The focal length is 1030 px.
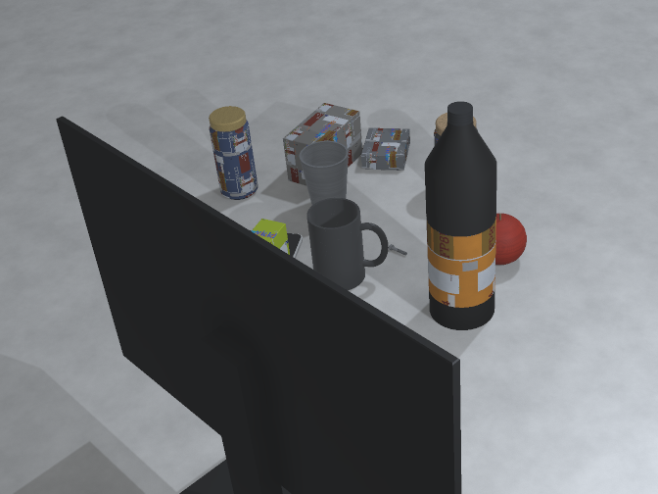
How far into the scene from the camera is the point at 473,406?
124.4 cm

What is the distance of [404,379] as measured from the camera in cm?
77.2

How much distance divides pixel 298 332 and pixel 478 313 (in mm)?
521

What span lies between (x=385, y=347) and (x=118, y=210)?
1.243 feet

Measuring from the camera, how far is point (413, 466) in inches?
32.54

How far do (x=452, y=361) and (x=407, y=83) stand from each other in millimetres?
1239

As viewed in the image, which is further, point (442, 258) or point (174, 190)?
point (442, 258)

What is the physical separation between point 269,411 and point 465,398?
348 mm

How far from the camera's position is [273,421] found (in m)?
0.996

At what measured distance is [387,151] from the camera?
5.456ft

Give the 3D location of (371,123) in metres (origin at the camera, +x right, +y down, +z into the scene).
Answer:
(0.074, -0.214, 1.791)

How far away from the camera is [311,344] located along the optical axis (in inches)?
33.78

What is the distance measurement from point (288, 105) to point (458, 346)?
0.705 meters

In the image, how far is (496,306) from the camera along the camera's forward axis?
138.4 cm

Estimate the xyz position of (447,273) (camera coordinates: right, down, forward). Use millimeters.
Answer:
(151, 34, 1301)

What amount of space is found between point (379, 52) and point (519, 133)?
0.403 metres

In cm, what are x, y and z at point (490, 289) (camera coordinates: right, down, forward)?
(20.9, 5.5, 133.0)

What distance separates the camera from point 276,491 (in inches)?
41.49

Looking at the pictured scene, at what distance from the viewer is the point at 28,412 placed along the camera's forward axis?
1.303m
